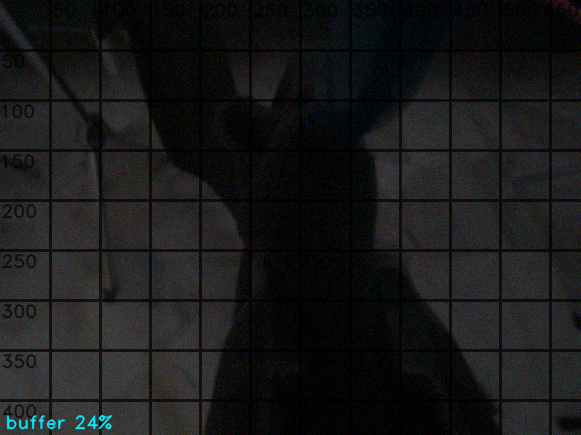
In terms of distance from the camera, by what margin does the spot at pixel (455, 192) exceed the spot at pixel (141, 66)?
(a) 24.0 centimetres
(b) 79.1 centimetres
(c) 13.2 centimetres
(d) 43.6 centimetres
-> (d)
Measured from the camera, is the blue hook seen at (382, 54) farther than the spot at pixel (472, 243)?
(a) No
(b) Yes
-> (a)
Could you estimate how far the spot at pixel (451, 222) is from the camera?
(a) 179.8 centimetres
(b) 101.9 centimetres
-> (b)
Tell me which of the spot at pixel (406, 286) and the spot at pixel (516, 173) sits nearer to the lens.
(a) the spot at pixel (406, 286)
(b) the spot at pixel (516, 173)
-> (a)
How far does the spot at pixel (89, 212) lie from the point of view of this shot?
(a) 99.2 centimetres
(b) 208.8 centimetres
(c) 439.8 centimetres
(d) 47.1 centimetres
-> (a)
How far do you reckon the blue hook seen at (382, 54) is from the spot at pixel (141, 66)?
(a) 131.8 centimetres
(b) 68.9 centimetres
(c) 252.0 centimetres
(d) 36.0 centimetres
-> (b)
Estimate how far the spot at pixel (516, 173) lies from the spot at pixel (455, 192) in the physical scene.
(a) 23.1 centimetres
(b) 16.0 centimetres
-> (a)
